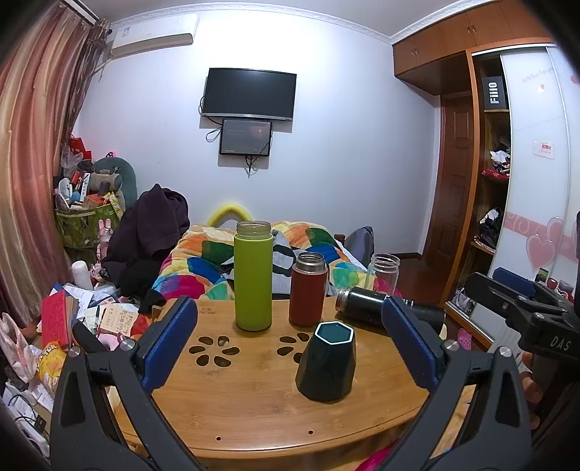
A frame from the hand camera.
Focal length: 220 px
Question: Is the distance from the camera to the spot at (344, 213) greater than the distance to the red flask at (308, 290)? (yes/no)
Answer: Yes.

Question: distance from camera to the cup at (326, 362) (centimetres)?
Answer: Roughly 21.1 centimetres from the viewpoint.

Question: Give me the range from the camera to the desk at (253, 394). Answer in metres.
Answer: I'd estimate 0.223 metres.

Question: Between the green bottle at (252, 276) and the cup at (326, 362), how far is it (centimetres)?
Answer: Around 17.4 centimetres, point to point.

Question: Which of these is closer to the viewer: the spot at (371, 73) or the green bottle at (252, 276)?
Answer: The green bottle at (252, 276), it seems.

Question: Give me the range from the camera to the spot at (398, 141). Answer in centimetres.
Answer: It's roughly 199.4 centimetres from the lens.

